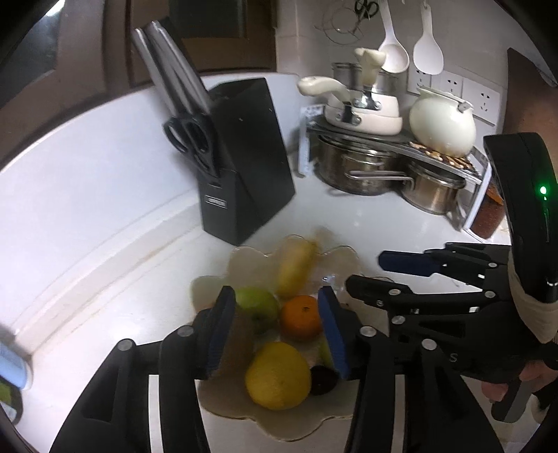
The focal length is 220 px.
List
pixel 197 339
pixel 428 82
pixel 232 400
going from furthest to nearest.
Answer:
pixel 428 82
pixel 232 400
pixel 197 339

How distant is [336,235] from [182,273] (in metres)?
0.243

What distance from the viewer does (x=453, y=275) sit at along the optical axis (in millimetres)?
124

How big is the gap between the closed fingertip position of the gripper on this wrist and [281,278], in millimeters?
102

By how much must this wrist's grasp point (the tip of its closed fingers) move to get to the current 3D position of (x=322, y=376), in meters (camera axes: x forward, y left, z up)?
(0.020, -0.039, -0.083)

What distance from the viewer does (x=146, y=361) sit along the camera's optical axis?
0.205 ft

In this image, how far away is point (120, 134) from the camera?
0.204 m

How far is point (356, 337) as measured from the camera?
74mm

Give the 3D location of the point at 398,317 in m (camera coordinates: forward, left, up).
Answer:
(0.089, -0.061, -0.040)

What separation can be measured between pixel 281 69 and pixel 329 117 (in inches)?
7.71

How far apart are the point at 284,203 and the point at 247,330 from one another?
0.903ft

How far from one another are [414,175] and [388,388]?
43.7 centimetres

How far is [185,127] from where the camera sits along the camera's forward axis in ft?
0.656

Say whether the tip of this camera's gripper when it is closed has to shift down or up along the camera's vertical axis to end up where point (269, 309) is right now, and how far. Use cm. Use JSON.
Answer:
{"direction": "down", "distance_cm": 3.3}

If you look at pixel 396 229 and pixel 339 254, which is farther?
pixel 396 229

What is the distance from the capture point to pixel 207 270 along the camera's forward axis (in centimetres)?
28.8

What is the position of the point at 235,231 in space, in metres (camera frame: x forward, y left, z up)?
(0.303, 0.059, 0.007)

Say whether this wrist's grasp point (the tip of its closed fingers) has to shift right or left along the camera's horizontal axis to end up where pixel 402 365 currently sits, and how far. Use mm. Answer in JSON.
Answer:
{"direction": "right", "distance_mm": 49}

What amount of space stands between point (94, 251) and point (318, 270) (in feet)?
1.045

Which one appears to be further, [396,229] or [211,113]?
[396,229]

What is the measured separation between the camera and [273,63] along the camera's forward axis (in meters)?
0.404

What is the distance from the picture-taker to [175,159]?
0.952 ft

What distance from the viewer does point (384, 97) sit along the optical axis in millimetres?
310

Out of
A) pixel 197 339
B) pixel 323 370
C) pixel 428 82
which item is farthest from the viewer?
pixel 428 82

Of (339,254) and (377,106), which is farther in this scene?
(377,106)

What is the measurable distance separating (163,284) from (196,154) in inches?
7.16

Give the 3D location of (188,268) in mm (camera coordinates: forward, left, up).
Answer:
(292, 128, -46)
